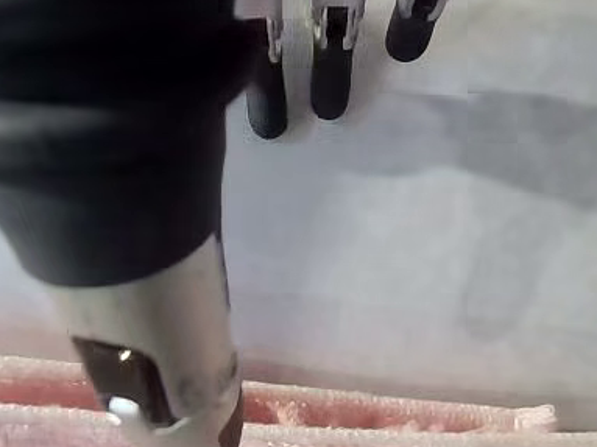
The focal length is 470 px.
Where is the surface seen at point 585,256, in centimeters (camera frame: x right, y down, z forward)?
(11.2, 1.2, 19.8)

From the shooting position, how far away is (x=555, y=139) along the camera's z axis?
0.18 metres

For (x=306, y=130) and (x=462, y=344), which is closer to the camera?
(x=306, y=130)

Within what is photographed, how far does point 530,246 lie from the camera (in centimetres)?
19.4

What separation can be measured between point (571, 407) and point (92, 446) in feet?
0.64

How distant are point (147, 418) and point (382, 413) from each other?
0.15 meters

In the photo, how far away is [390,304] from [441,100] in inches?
3.20

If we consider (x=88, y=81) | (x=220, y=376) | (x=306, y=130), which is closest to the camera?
(x=88, y=81)

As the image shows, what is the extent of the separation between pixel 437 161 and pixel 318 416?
0.364 feet

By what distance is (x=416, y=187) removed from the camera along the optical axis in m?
0.18

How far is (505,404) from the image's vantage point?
21.5 centimetres

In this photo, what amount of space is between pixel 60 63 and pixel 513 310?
200 millimetres

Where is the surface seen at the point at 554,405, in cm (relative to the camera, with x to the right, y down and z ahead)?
(10.8, 7.7, 21.8)

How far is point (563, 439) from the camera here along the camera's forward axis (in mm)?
204

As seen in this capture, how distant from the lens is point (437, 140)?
17.6 centimetres

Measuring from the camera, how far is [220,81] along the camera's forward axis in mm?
53

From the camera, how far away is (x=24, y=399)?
0.18 meters

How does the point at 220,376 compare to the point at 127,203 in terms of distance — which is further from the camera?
the point at 220,376

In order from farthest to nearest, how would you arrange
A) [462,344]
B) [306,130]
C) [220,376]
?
[462,344], [306,130], [220,376]

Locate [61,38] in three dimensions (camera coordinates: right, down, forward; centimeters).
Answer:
(-2.2, -1.7, 4.1)

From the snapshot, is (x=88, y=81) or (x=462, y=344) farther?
(x=462, y=344)

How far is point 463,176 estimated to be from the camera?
18.2 centimetres

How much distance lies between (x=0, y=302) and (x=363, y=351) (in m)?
0.14
